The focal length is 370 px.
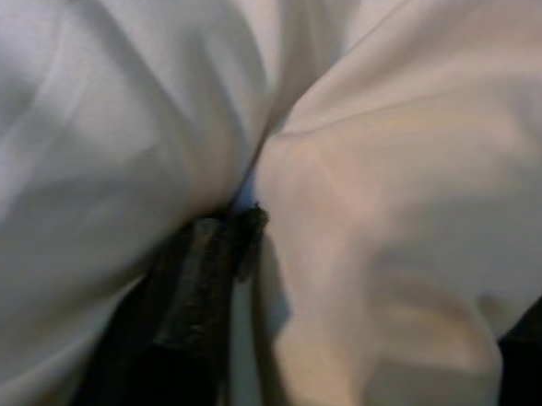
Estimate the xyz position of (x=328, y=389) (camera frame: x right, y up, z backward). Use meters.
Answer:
(0.010, -0.032, -0.064)

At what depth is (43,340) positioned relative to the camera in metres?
0.07

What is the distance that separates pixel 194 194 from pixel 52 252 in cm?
2.9

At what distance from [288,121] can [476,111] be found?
1.57 inches

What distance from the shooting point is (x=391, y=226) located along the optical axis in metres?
0.07

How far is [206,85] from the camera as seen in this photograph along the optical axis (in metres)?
0.07

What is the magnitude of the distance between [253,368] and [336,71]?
0.07 meters

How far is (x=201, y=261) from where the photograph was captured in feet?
0.23

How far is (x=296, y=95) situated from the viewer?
88 mm

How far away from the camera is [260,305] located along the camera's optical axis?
0.08m

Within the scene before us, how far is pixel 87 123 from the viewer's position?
0.201ft

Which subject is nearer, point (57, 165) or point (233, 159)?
point (57, 165)

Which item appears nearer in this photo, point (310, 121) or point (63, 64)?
point (63, 64)

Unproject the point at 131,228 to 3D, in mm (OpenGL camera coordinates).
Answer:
(-27, -5, -71)

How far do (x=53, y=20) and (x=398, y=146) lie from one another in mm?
67

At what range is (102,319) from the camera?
0.07 meters

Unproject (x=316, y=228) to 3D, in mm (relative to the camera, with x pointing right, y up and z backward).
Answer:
(9, -5, -77)

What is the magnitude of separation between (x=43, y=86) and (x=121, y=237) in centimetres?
2.9

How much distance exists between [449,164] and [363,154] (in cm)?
1.7

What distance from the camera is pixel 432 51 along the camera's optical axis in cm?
8.3

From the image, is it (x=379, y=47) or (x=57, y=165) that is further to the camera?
(x=379, y=47)
